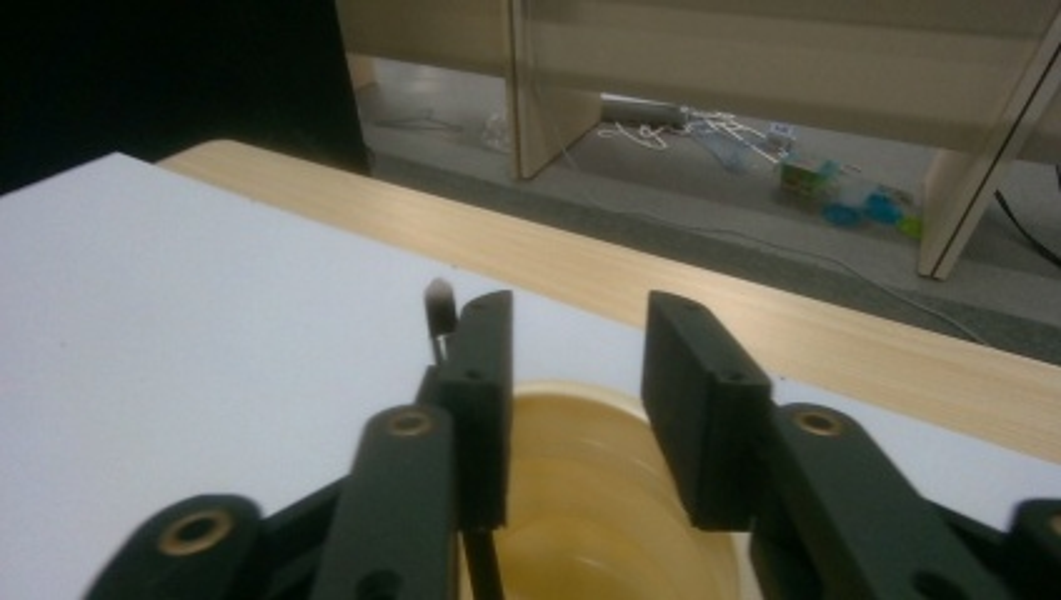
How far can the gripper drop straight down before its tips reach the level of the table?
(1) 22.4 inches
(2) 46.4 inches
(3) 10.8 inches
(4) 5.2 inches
(4) 5.2 inches
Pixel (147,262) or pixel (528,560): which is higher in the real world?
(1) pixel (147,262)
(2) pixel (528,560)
(2) pixel (528,560)
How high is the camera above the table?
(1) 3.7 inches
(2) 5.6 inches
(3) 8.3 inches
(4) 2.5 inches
(3) 8.3 inches
